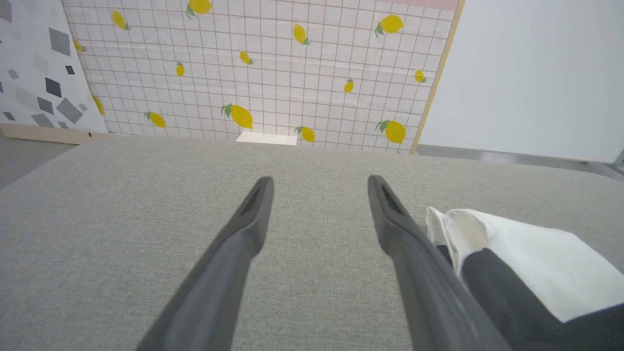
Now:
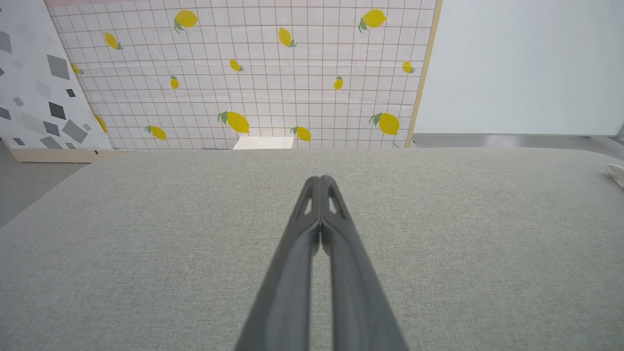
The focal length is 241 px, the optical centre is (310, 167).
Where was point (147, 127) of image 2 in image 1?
[146, 113]
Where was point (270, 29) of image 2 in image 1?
[285, 25]
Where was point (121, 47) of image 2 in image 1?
[128, 27]
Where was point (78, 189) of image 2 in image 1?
[71, 168]
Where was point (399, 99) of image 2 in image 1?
[407, 108]
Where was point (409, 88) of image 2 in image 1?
[419, 97]
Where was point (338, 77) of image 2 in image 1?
[349, 79]
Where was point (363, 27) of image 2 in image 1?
[380, 32]
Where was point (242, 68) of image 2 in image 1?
[251, 61]
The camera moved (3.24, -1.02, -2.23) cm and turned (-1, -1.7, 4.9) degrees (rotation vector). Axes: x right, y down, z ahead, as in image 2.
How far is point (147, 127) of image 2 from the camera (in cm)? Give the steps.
Match in image 1: (146, 113)
Lens distortion: small
Without the rotation = (146, 113) rotated by (1, 1.7, -4.9) degrees = (152, 123)
Parallax in x = 152 - 147 = 5 px, too small to triangulate
Estimated depth: about 93.2 cm
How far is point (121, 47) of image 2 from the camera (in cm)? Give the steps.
Match in image 1: (128, 27)
Lens distortion: too large to triangulate
Estimated depth: about 76.6 cm
